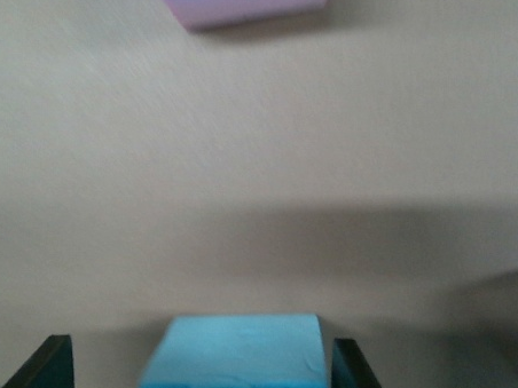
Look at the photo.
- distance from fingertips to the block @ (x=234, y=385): 29 mm
